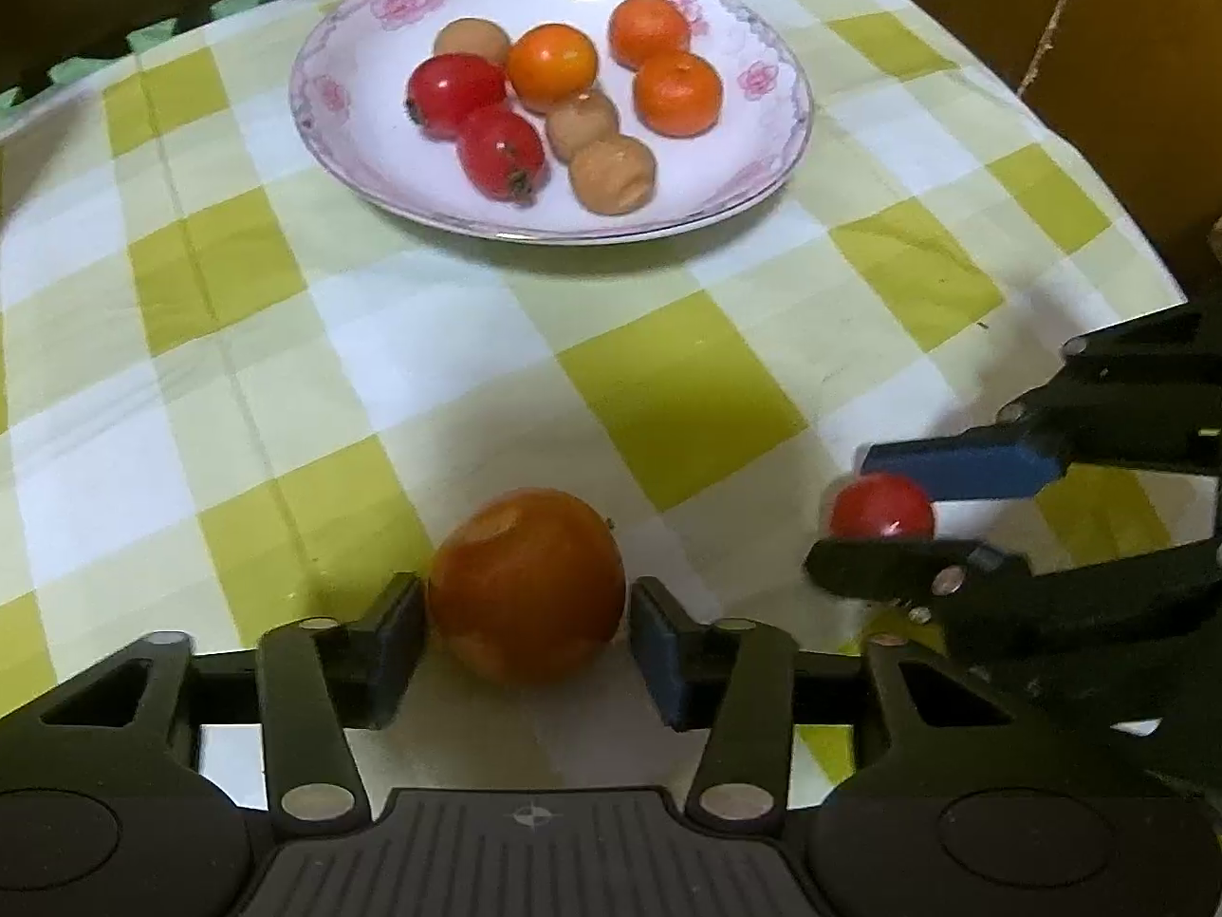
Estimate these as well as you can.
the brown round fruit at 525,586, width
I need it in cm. ~4 cm
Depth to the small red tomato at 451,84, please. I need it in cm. ~22 cm
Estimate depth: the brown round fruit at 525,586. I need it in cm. ~13 cm
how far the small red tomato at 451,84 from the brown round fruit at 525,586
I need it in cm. ~17 cm
